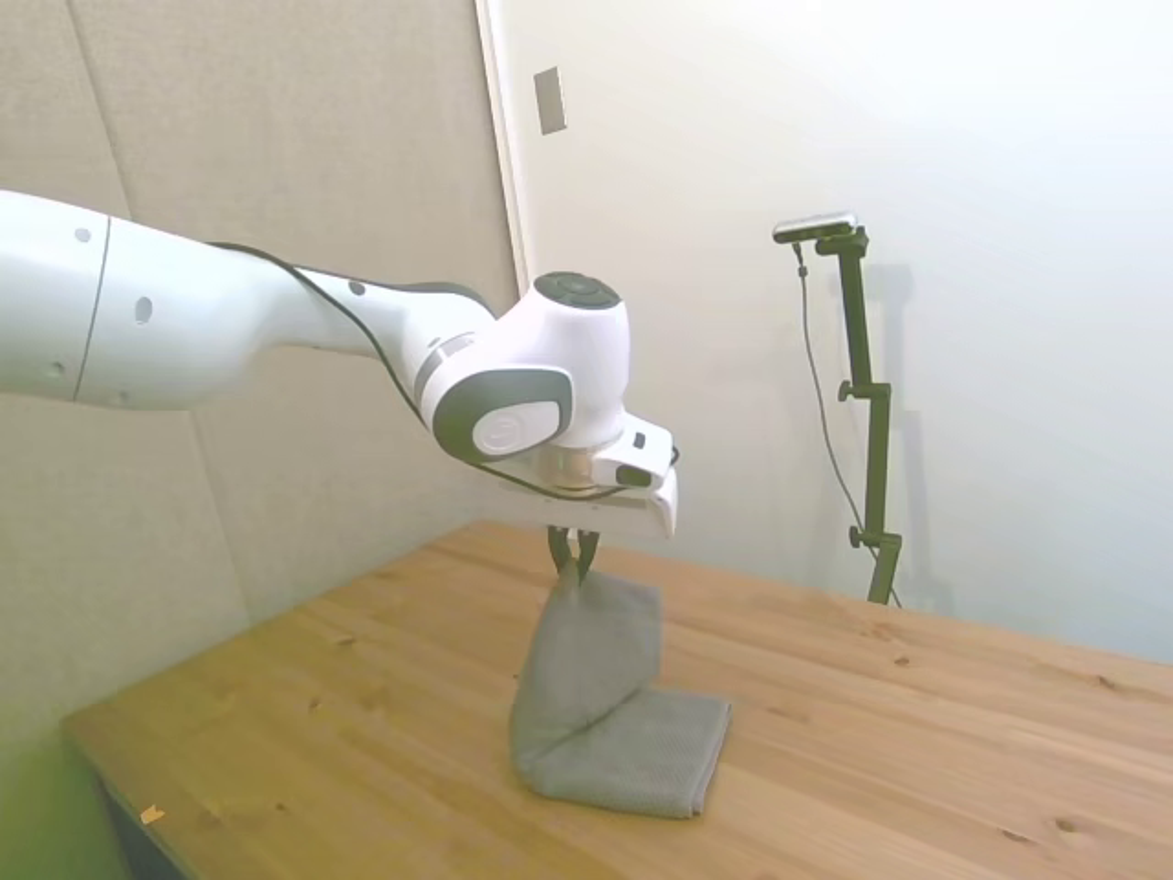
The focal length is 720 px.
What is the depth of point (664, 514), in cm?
66.9
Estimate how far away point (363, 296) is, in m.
0.569
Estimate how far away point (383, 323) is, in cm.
58.9
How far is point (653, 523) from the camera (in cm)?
68.4
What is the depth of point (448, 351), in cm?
54.9
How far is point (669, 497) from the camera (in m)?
0.652
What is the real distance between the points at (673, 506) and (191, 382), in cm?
40.5
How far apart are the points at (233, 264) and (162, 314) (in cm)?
6.6
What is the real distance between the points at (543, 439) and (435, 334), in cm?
11.9
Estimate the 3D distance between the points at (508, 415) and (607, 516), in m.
0.194
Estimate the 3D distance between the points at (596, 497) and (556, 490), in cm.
3.9
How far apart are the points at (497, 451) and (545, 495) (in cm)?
14.5
